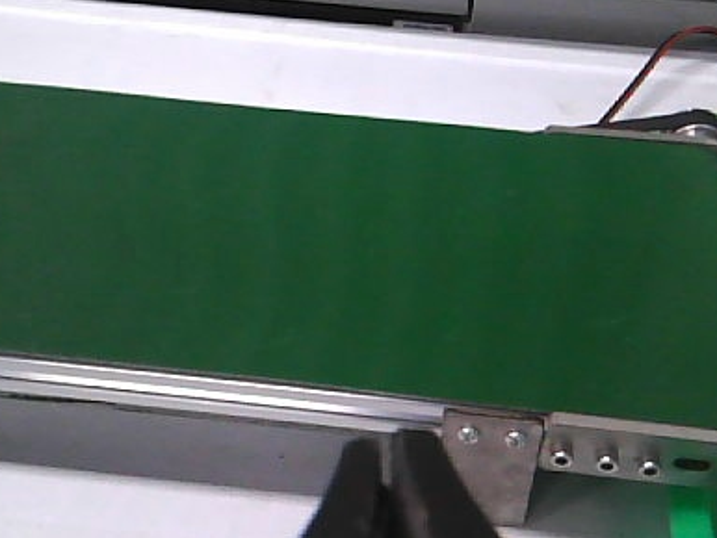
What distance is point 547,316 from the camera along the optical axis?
313mm

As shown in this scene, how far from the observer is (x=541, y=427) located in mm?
290

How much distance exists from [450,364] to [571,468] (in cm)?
5.2

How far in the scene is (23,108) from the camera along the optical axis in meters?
0.387

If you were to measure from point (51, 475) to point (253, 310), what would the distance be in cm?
11.0

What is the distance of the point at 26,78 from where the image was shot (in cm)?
50.5

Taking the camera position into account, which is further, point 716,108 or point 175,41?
point 175,41

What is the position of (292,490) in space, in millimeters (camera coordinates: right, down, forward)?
(-25, 84, 347)

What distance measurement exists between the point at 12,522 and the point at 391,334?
0.519 ft

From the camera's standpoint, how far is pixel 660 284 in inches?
12.66

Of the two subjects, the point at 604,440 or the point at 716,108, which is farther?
the point at 716,108

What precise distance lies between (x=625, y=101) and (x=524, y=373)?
231mm

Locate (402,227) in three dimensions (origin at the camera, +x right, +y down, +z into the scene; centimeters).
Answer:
(1.6, -1.6, 34.1)

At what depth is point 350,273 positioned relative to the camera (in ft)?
1.073

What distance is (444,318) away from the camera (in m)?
0.314

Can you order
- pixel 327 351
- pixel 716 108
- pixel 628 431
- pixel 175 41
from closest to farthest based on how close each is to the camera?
1. pixel 628 431
2. pixel 327 351
3. pixel 716 108
4. pixel 175 41

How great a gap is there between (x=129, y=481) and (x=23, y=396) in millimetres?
55

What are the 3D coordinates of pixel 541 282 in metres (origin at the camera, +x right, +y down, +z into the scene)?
(0.066, 0.005, 0.323)

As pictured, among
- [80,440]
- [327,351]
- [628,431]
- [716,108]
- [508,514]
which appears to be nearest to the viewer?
[628,431]

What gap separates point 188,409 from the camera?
30.7cm

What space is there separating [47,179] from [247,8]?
22.6 cm

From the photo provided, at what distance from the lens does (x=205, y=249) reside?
33.4 centimetres

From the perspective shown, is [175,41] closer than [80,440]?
No
